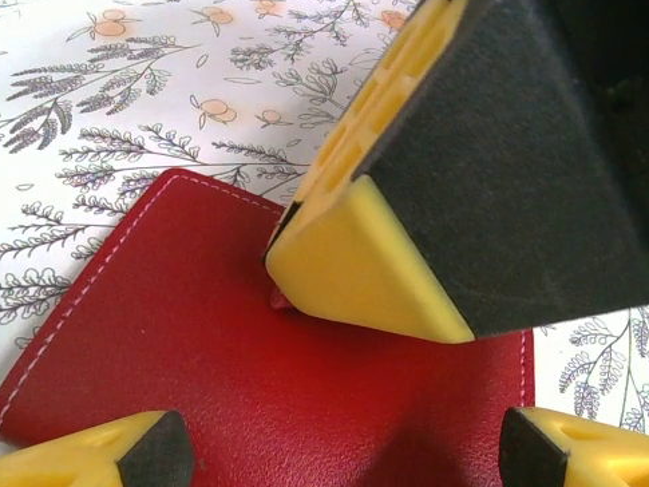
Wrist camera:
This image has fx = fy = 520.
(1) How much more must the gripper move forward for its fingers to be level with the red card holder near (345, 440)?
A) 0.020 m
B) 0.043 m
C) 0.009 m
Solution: C)
